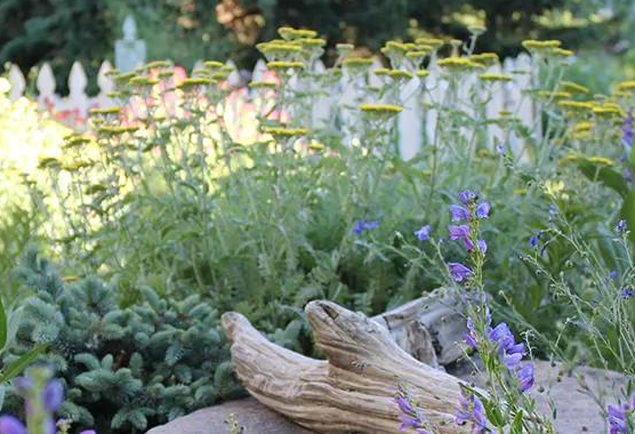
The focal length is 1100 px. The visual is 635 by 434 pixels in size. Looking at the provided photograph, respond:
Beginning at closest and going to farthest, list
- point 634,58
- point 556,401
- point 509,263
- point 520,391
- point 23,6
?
point 520,391 → point 556,401 → point 509,263 → point 23,6 → point 634,58

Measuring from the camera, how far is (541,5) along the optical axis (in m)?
15.5

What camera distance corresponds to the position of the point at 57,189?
4203 millimetres

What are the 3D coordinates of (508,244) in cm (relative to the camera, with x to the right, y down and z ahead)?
(61, 9, 363)

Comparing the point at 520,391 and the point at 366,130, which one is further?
the point at 366,130

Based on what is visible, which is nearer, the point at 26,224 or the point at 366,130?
the point at 366,130

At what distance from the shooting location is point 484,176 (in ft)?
13.2

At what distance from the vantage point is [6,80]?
264 inches

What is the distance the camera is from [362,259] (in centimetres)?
374

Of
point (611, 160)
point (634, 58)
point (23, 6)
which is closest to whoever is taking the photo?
point (611, 160)

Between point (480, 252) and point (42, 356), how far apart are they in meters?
1.54

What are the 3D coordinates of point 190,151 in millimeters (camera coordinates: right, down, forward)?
(-584, -302, 5013)

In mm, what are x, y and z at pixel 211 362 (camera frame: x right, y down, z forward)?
(-314, 433, 3241)

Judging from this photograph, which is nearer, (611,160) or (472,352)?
(472,352)

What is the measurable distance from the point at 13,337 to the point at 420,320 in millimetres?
1197

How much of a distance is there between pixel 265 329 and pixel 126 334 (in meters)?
0.60

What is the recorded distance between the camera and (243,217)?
379cm

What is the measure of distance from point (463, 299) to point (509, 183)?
7.28ft

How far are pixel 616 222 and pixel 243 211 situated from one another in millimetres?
1252

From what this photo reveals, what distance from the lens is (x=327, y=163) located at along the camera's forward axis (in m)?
3.97

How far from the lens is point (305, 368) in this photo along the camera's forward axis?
2.85 meters

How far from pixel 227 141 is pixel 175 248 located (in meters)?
0.43

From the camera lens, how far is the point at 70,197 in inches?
202
